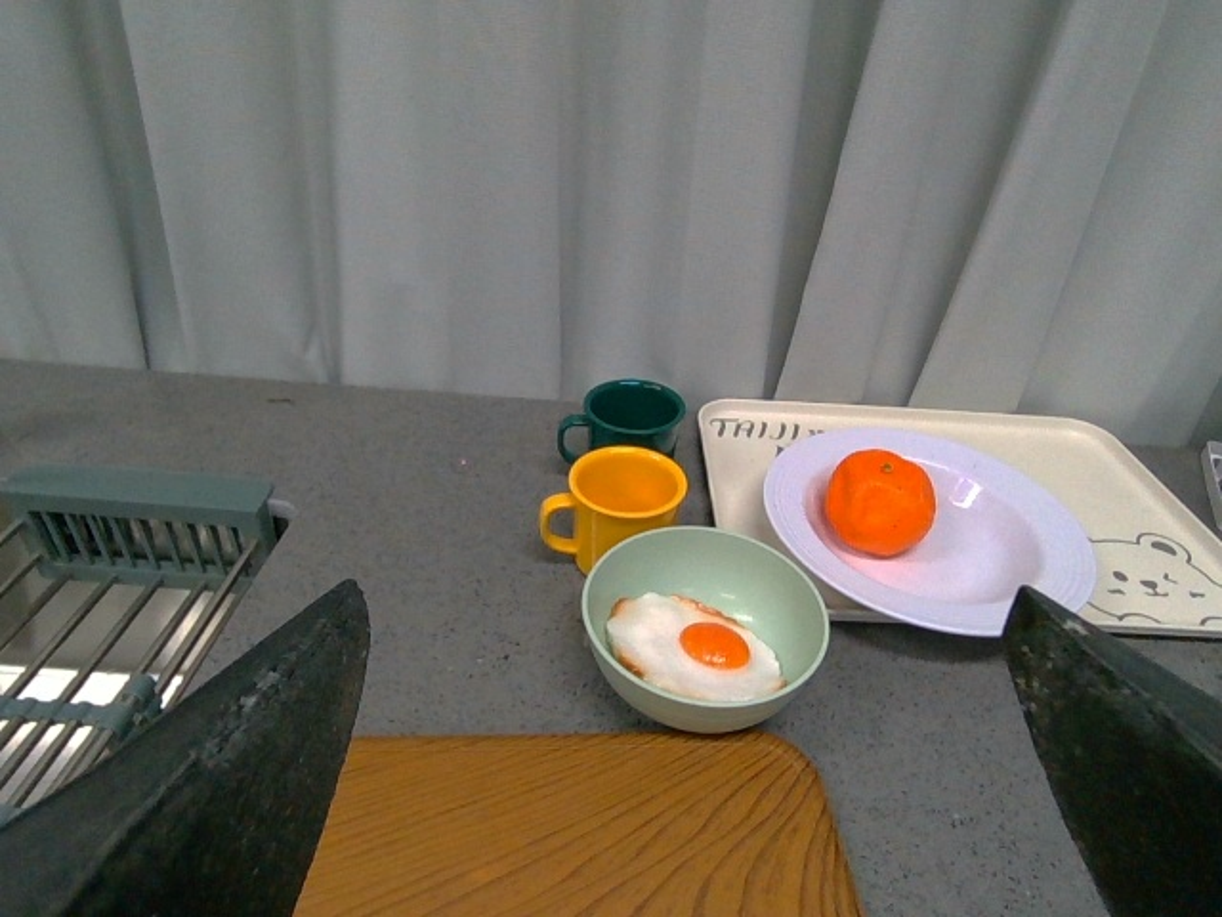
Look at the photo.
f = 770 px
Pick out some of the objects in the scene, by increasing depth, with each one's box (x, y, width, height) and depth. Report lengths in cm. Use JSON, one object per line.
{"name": "brown wooden board", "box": [296, 732, 567, 185], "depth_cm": 35.1}
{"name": "fried egg", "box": [607, 592, 180, 109], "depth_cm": 42.8}
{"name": "light green bowl", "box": [582, 525, 249, 209], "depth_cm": 46.1}
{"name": "orange fruit", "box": [823, 449, 113, 109], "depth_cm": 51.2}
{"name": "yellow mug", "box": [538, 445, 149, 128], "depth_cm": 51.6}
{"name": "beige tray", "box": [699, 399, 523, 239], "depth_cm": 55.0}
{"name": "lavender plate", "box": [764, 428, 332, 210], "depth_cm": 57.0}
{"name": "metal dish rack", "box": [0, 466, 286, 357], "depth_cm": 58.0}
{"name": "dark green mug", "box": [558, 378, 127, 84], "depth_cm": 59.7}

